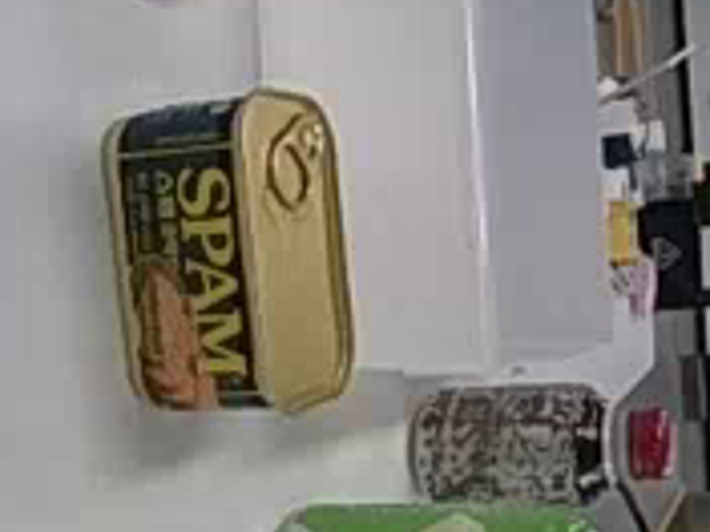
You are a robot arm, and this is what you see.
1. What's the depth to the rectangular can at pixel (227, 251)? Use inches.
11.0 in
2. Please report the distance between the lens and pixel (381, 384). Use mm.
454 mm
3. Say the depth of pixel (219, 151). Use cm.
27.7 cm
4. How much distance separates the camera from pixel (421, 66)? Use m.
0.342 m
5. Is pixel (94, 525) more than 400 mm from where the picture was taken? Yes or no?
No
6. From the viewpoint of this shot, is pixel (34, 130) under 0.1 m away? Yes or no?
No
